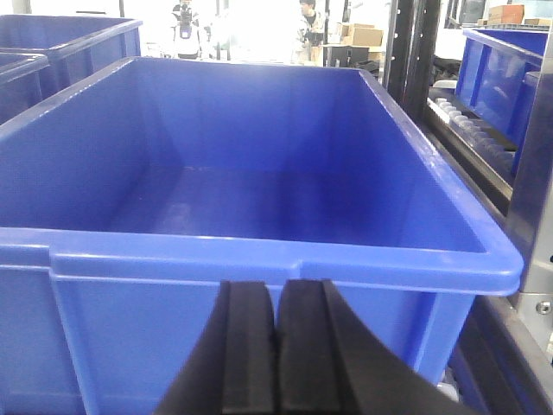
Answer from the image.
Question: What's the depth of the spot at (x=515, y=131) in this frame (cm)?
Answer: 83.5 centimeters

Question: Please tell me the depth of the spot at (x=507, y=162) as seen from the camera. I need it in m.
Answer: 0.783 meters

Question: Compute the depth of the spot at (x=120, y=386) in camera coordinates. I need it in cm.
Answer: 27.0 centimeters

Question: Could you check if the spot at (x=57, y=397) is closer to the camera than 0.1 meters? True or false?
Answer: false

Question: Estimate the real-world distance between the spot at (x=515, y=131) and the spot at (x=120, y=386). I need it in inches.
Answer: 32.5 inches

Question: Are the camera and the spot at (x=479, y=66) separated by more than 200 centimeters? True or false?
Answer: false

